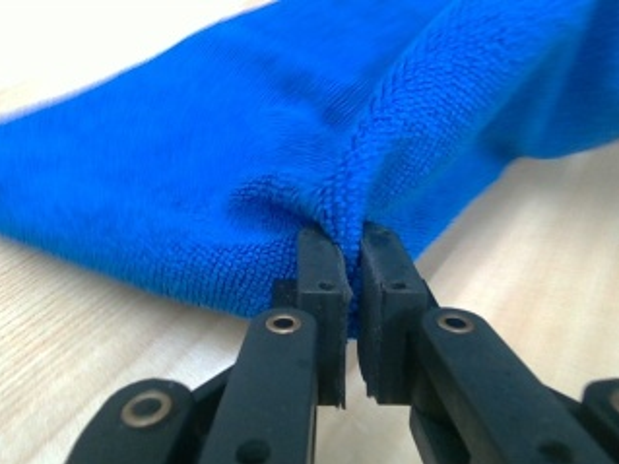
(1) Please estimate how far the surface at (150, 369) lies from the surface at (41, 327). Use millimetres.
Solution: 39
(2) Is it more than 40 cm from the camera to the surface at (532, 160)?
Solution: nope
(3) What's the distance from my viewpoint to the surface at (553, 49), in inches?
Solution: 5.3
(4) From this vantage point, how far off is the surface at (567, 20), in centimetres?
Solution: 12.3
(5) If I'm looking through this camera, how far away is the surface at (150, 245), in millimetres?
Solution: 122
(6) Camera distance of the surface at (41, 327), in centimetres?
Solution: 13.3
